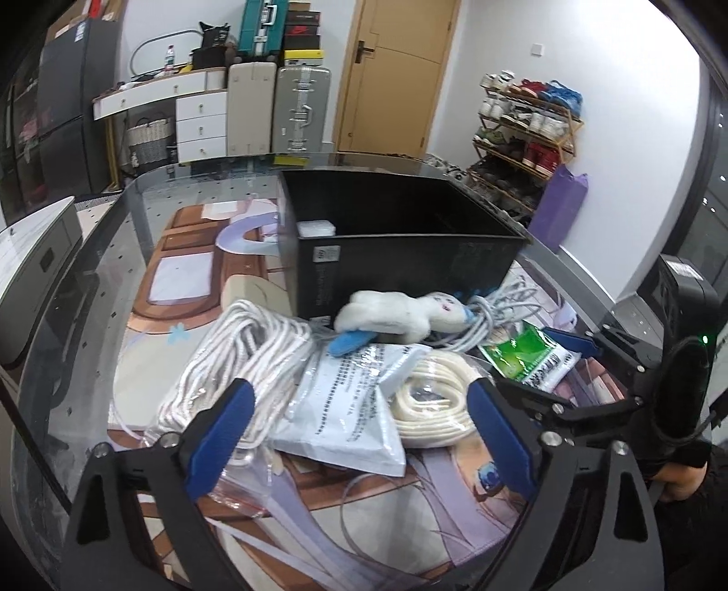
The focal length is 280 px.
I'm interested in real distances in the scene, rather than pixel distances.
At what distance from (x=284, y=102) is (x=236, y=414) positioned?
6.157ft

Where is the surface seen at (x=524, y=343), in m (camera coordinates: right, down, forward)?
(0.121, 0.031, 0.182)

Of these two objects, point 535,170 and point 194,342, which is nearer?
point 194,342

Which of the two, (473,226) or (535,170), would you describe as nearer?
(473,226)

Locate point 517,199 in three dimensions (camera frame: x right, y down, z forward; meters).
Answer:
(0.902, -0.596, 1.367)

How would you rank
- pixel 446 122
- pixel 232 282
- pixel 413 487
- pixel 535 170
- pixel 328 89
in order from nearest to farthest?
pixel 413 487, pixel 232 282, pixel 535 170, pixel 328 89, pixel 446 122

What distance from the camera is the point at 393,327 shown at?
0.491ft

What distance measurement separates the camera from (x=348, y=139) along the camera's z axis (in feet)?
7.04

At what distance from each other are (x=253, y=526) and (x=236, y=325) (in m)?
0.11

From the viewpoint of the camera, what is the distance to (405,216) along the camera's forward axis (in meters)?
0.28

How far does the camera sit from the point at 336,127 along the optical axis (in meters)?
2.03

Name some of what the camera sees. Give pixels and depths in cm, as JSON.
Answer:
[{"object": "white pouch", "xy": [346, 409], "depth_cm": 12.6}]

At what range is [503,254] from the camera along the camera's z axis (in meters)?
0.20

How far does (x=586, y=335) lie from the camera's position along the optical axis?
0.602 ft

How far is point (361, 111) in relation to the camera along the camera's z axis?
78.08 inches

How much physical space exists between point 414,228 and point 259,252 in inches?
6.42

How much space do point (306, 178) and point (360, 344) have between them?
152 mm

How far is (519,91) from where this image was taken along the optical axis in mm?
1067
